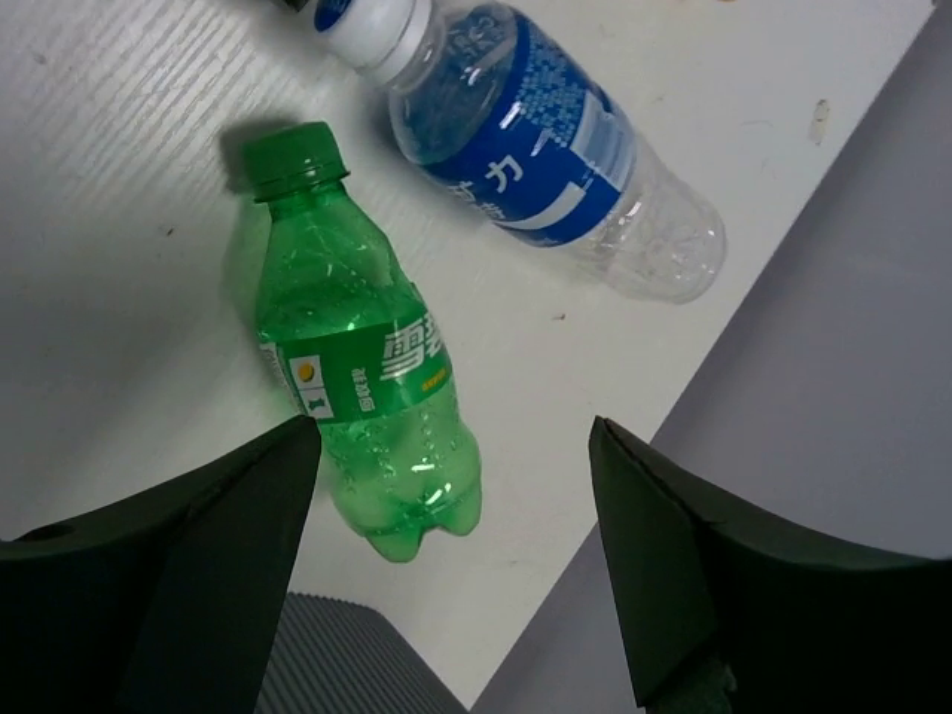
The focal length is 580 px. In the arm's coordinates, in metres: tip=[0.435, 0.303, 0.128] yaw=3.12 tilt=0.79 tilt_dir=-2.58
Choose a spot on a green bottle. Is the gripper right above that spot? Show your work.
Green bottle: pixel (356, 387)
Spot straight below the gripper: (346, 355)
Error right in the image ≈ 0.001 m
Error up in the image ≈ -0.011 m
Image right, in the arm's axes = (cos(yaw), sin(yaw)) = (cos(3.12), sin(3.12)) = (-1.000, 0.022)
Image up, in the arm's axes = (-sin(yaw), cos(yaw)) = (-0.022, -1.000)
Move = error right × image right + error up × image up = 0.001 × (-1.000, 0.022) + (-0.011) × (-0.022, -1.000) = (-0.001, 0.011) m
Goal = tip + move = (0.435, 0.303) + (-0.001, 0.011) = (0.434, 0.314) m
Length of the move = √((-0.001)² + 0.011²) = 0.011 m
Lined up (within 0.02 m)? 0.011 < 0.02, so yes
